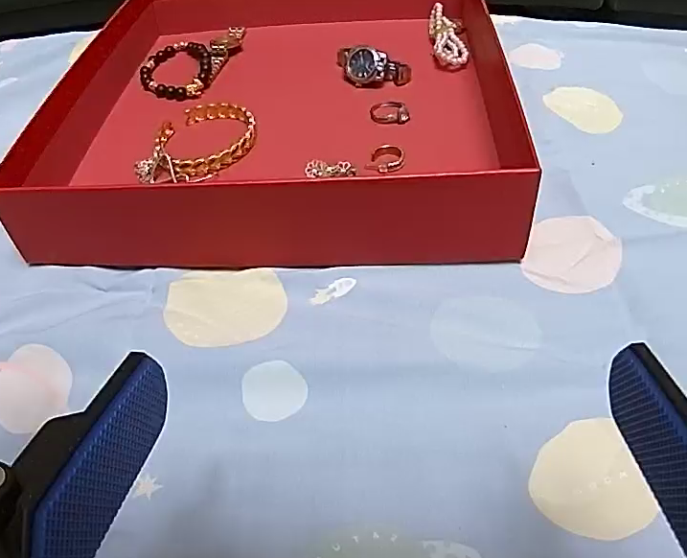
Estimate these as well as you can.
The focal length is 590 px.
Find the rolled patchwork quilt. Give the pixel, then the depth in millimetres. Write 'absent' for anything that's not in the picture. absent
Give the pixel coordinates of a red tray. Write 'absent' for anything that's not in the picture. (267,223)
